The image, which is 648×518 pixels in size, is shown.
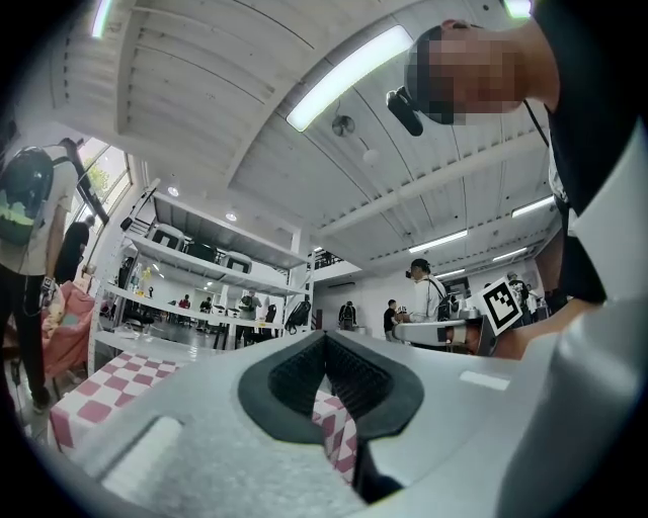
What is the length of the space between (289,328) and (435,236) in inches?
144.51

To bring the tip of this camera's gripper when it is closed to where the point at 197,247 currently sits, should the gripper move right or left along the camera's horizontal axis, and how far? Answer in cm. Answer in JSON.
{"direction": "left", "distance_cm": 126.6}

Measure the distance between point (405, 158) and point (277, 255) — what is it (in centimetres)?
220.4

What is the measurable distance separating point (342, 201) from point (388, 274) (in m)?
3.754

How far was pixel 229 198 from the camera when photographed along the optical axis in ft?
7.046

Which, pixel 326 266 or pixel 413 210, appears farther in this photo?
pixel 326 266

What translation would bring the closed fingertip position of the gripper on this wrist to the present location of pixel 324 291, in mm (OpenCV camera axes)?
(-9, 1529, 6630)

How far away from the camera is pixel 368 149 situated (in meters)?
1.638

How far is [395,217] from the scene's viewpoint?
2790 mm

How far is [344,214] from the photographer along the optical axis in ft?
9.436

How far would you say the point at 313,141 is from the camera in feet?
5.299

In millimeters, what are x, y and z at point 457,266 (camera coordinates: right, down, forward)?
(4798, 356, 4500)

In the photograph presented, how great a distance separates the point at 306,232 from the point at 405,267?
384.8 centimetres

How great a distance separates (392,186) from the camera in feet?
6.838

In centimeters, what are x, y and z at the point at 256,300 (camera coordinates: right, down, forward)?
(-214.9, 140.5, 450.2)

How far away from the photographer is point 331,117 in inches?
53.10

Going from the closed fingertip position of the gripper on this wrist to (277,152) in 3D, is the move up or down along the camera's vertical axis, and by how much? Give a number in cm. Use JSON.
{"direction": "up", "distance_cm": 144.2}

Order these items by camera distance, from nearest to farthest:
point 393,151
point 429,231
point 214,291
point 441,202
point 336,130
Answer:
point 336,130 → point 393,151 → point 441,202 → point 429,231 → point 214,291

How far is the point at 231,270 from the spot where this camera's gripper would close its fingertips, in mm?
1480

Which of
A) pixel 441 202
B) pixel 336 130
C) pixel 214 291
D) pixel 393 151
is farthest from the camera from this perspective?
pixel 214 291

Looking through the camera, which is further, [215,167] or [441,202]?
[441,202]

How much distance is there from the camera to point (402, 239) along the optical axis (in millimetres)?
3485

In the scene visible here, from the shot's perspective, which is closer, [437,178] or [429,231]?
[437,178]

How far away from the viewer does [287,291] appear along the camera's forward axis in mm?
1886

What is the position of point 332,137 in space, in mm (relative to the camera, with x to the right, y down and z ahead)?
(98, -1452, 1566)

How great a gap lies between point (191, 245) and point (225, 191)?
123.1 cm

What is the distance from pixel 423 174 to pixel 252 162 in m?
2.541
